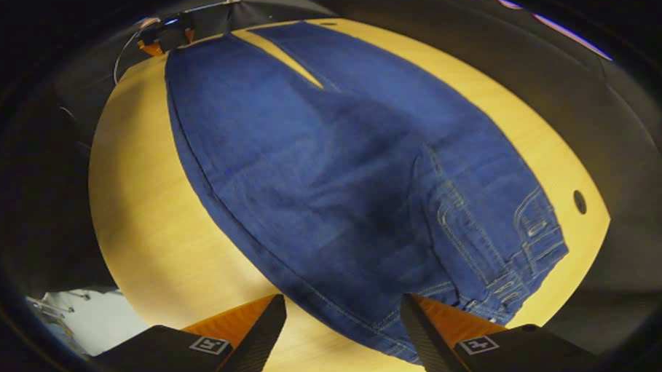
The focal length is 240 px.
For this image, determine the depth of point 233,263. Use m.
Roughly 0.179 m from the viewpoint.
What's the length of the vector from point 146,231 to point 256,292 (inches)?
About 5.6 in, straight-line.
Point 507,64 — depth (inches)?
Its depth is about 9.7 in.
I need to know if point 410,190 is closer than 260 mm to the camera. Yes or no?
yes
